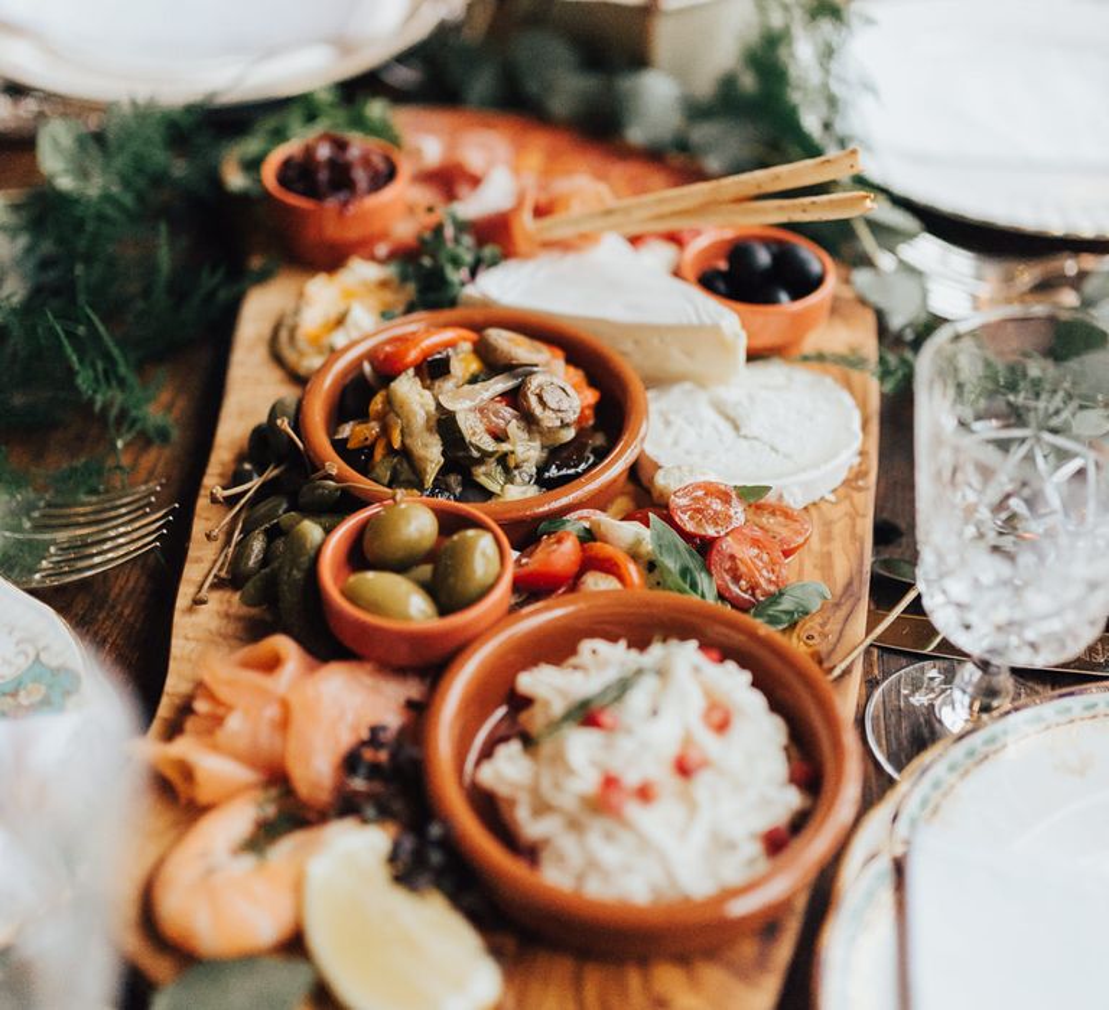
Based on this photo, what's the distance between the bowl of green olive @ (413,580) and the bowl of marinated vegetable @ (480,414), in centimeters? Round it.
9 centimeters
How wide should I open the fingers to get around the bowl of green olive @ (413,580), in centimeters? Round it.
7 centimeters
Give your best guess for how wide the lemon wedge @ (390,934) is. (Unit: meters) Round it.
0.05 meters
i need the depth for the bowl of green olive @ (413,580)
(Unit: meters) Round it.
0.67 meters
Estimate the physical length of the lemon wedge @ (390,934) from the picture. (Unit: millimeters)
73 millimeters
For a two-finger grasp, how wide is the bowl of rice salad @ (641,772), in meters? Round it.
0.15 meters
